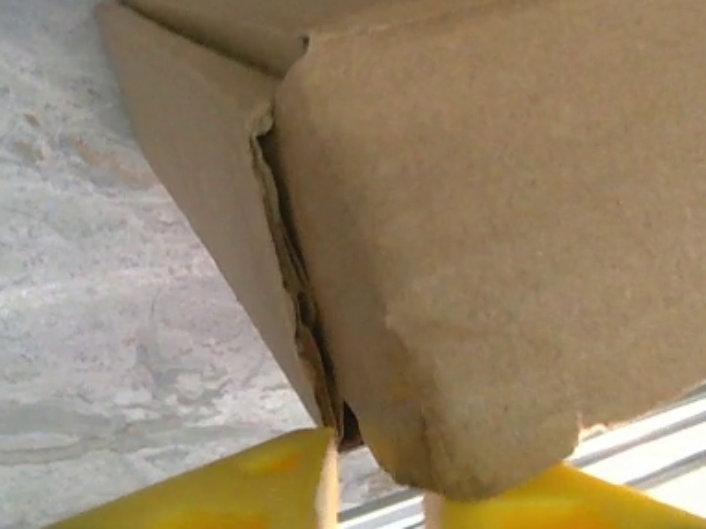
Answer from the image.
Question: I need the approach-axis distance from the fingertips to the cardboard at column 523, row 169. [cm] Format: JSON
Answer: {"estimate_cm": 1.4}

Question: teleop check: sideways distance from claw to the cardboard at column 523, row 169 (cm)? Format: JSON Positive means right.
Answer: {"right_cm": 1.8}

